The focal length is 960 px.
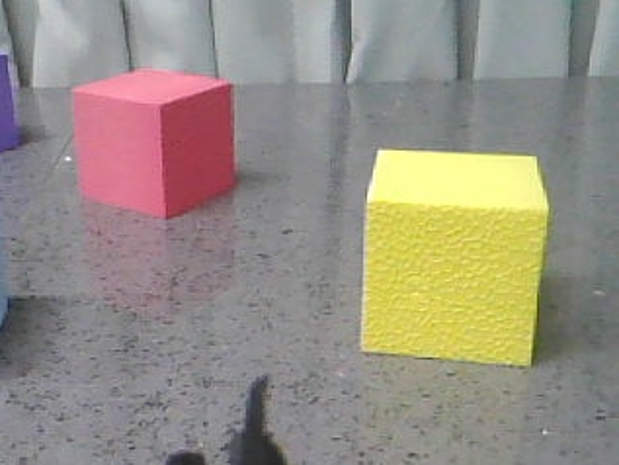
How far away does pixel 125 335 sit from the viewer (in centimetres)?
36.5

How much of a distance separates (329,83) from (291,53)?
39mm

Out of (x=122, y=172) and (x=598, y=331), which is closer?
(x=598, y=331)

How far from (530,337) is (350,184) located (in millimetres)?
213

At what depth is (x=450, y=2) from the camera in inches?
29.99

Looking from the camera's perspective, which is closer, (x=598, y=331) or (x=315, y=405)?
(x=315, y=405)

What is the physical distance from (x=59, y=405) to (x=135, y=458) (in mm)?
43

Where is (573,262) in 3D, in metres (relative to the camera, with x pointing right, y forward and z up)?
(0.115, 0.438, -0.014)

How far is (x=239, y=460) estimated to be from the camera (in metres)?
0.11

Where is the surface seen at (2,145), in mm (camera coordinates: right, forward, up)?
(-193, 591, 55)

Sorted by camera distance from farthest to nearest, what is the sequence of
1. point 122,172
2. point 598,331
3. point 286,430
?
point 122,172 → point 598,331 → point 286,430

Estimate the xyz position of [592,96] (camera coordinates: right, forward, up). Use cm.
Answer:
(20.3, 72.7, 9.8)

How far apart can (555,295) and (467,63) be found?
0.42 meters

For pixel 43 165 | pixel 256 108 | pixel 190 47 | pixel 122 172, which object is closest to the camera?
pixel 122 172

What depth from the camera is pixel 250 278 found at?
16.44 inches

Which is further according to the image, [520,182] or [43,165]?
[43,165]

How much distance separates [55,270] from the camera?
1.382 feet

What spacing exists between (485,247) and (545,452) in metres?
0.07

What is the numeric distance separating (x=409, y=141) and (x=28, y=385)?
349 millimetres

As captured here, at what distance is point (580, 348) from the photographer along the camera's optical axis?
36.1 cm

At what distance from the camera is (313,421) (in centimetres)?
31.2

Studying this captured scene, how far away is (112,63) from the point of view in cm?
76.5

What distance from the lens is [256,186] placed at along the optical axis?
534 millimetres
